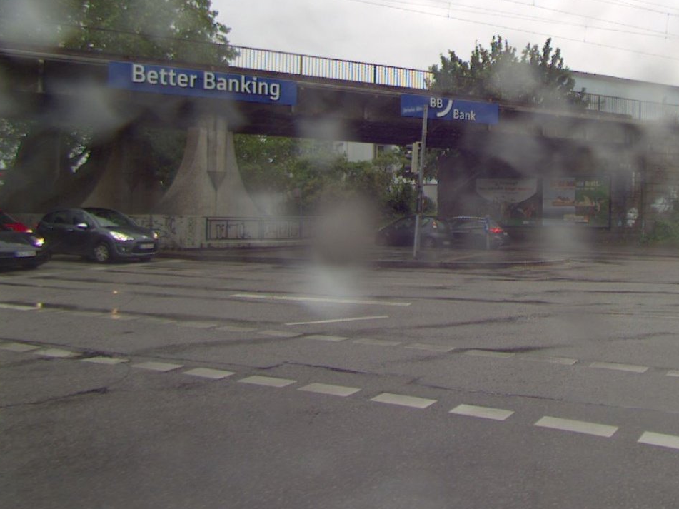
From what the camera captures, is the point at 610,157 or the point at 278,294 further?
the point at 610,157

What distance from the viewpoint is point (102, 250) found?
20358mm

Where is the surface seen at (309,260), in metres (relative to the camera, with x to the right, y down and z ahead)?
(-0.79, 0.15, 20.07)

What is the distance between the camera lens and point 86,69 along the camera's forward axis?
84.3 feet

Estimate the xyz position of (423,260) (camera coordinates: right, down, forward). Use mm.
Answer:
(2302, 159, 18947)

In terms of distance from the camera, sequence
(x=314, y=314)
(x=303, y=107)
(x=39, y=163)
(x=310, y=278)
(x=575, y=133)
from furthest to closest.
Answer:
(x=575, y=133), (x=39, y=163), (x=303, y=107), (x=310, y=278), (x=314, y=314)

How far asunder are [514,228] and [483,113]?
17.1 ft

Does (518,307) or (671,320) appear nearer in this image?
(671,320)

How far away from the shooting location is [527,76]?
2023 inches

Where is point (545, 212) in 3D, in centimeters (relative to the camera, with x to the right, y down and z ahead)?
(1120, -215, 3715)

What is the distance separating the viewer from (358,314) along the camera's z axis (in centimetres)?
1010

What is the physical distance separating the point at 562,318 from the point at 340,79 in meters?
20.7

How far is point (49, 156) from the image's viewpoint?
3215cm

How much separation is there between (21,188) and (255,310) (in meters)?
24.3

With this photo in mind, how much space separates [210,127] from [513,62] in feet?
117

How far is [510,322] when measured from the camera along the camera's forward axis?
904cm

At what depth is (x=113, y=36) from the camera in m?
55.7

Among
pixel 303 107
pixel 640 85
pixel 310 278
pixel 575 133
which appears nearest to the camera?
pixel 310 278

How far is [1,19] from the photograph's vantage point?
5303 centimetres

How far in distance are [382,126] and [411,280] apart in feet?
67.4

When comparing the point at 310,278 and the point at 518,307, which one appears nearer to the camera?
the point at 518,307

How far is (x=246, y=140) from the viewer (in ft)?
221

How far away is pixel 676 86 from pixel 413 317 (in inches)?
2888
